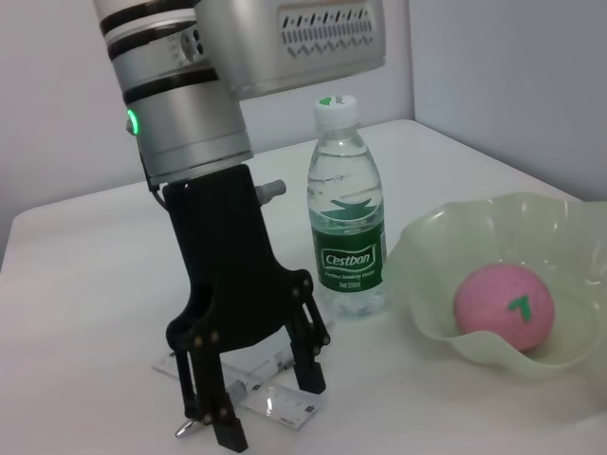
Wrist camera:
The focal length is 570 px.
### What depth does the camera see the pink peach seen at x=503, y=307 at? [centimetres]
about 38.8 centimetres

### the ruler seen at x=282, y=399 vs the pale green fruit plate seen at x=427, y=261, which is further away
the pale green fruit plate

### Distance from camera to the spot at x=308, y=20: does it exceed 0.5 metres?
no

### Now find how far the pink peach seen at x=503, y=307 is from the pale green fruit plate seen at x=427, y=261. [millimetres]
about 98 millimetres

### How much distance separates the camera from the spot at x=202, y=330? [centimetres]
about 29.5 centimetres

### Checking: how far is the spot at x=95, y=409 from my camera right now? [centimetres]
about 41.9 centimetres

